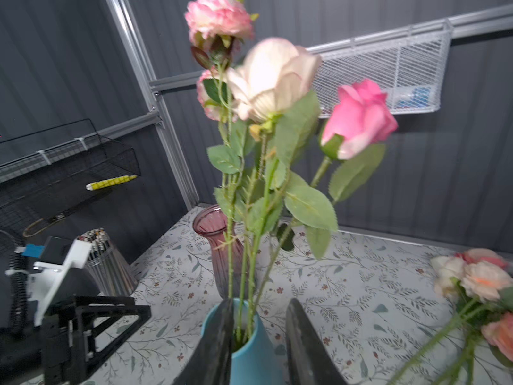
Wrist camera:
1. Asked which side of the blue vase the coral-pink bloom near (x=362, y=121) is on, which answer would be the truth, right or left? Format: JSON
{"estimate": "right"}
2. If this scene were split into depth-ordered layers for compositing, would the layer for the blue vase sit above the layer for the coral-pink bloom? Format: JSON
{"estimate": "no"}
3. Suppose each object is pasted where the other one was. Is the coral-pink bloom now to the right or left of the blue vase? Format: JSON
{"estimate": "left"}
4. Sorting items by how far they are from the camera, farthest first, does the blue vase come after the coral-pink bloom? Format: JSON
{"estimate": "no"}
